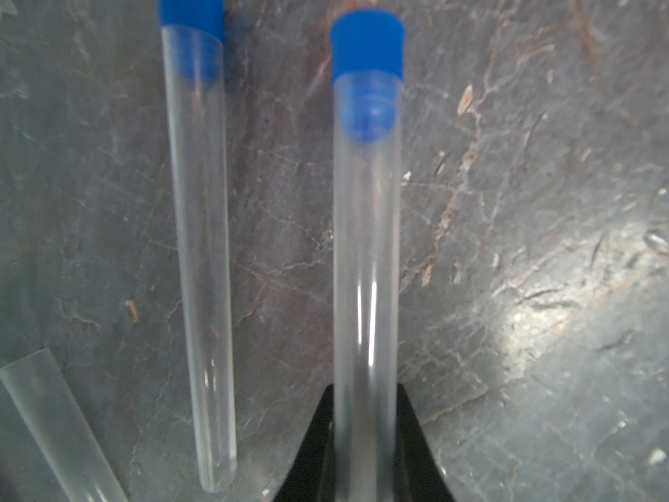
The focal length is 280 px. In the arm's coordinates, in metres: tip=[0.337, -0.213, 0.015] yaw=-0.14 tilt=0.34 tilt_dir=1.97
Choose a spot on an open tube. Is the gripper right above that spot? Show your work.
Open tube: at (57, 426)
Where the gripper would land: (363, 402)
Offset right in the picture ≈ -0.149 m
Offset up in the picture ≈ -0.036 m
Picture right, in the arm's axes = (cos(yaw), sin(yaw)) = (cos(-0.14), sin(-0.14)) = (0.990, -0.140)
Picture up, in the arm's axes = (-sin(yaw), cos(yaw)) = (0.140, 0.990)
Move = offset right * picture right + offset up * picture up = -0.149 * (0.990, -0.140) + (-0.036) * (0.140, 0.990) = (-0.153, -0.015) m
Target = tip + move = (0.337, -0.213) + (-0.153, -0.015) = (0.184, -0.228) m
Length of the move = sqrt((-0.153)^2 + (-0.015)^2) = 0.154 m
Lined up (within 0.02 m)? 0.154 >= 0.02, so no
